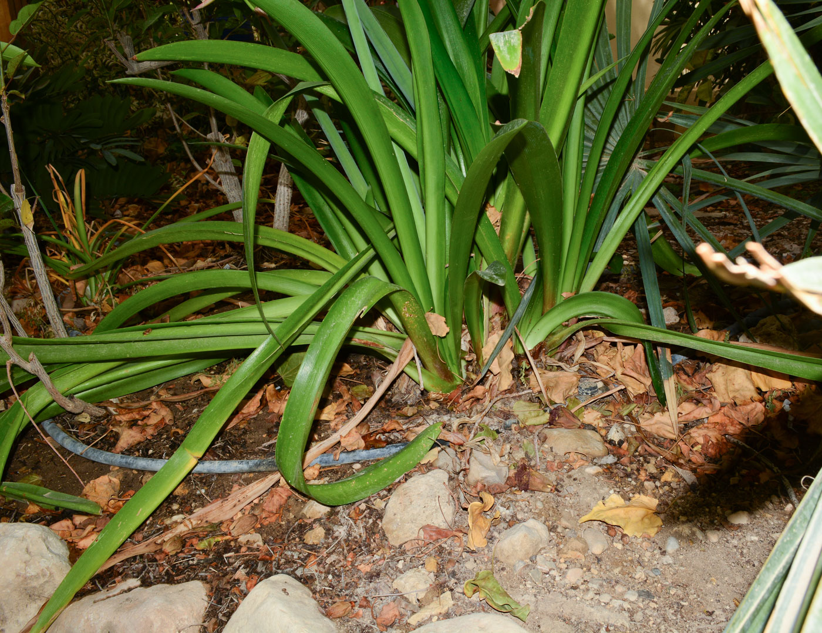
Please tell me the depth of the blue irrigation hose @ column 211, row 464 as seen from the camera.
It's roughly 940 mm from the lens.
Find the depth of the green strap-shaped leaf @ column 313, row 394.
742 mm or so.
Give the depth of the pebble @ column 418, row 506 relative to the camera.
812 mm from the camera.
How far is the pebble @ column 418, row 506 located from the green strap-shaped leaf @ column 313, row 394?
I get 209 mm.
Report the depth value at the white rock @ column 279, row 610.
Its depth is about 708 mm.
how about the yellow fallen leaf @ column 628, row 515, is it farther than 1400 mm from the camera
no
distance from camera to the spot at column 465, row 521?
Approximately 808 mm.
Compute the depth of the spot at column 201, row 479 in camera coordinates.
The spot at column 201, row 479 sits about 947 mm away.
